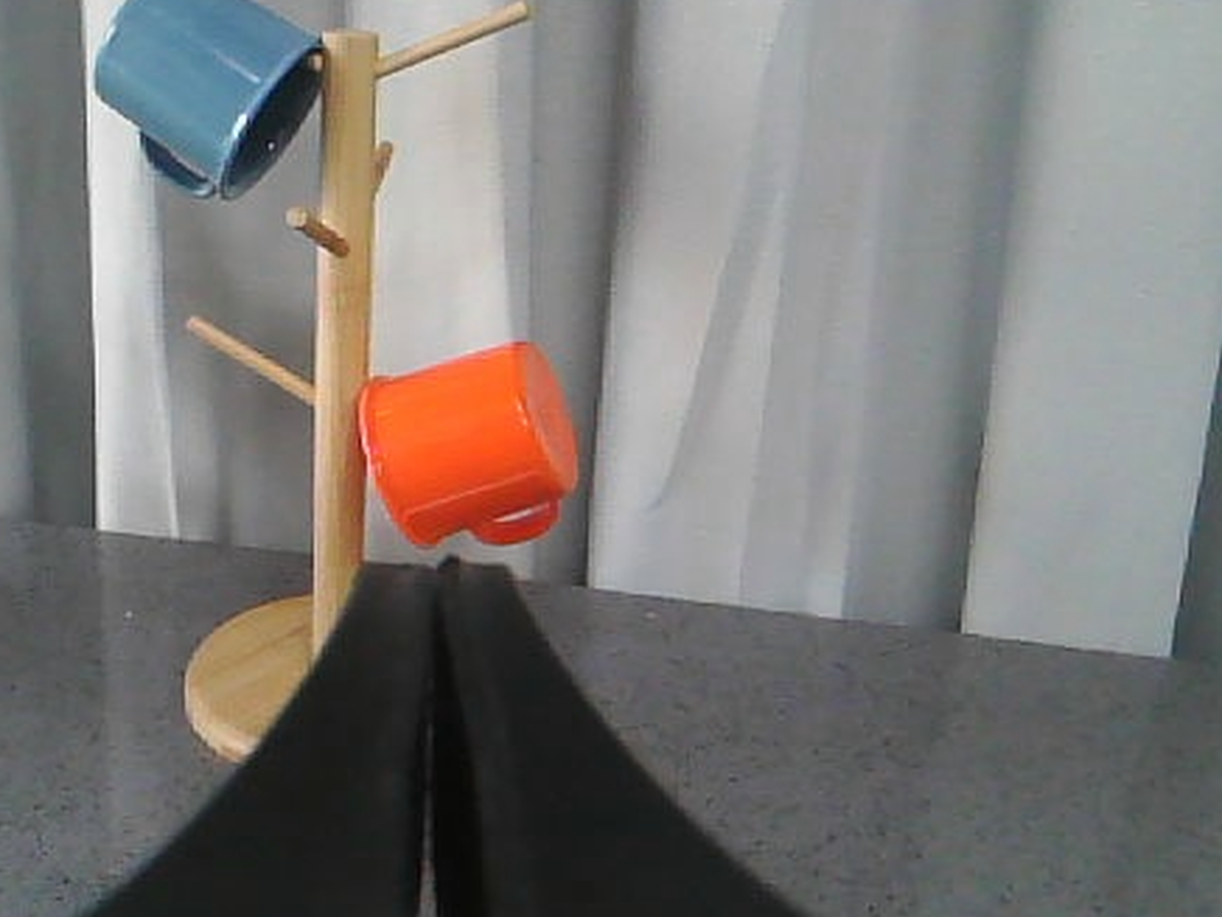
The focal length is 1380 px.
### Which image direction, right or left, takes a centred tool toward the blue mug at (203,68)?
left

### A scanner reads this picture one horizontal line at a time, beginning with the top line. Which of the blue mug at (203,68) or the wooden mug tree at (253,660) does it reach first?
the blue mug

